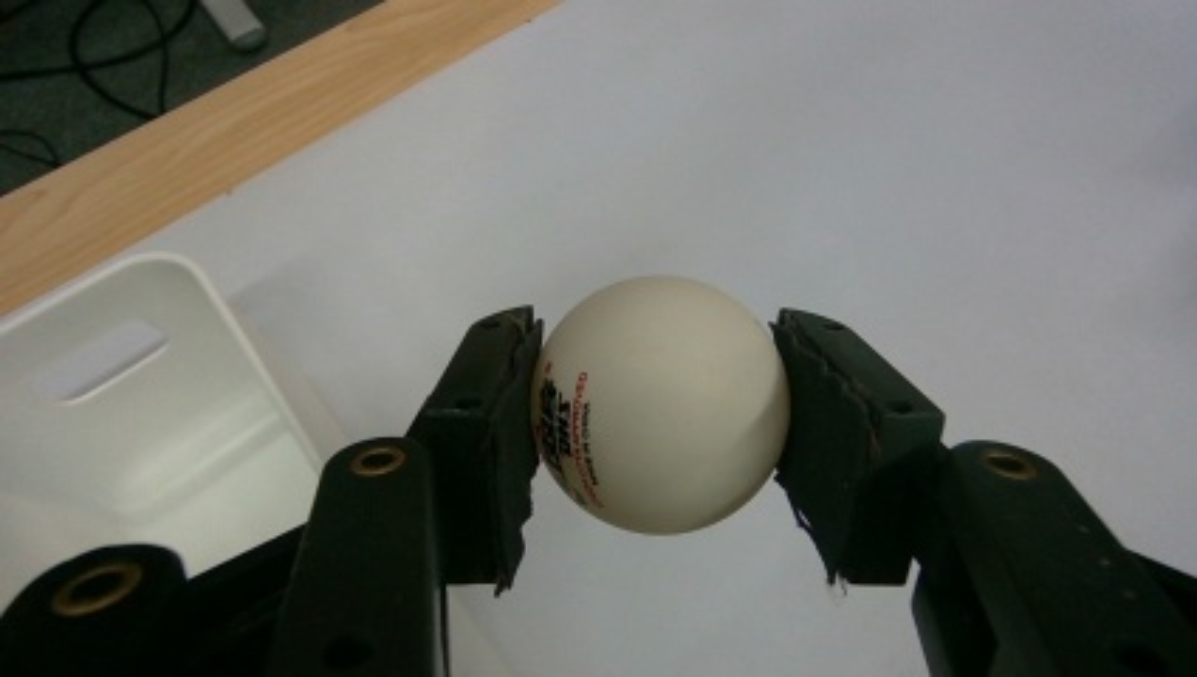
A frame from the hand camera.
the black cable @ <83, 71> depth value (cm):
124.0
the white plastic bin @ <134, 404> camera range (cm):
23.4
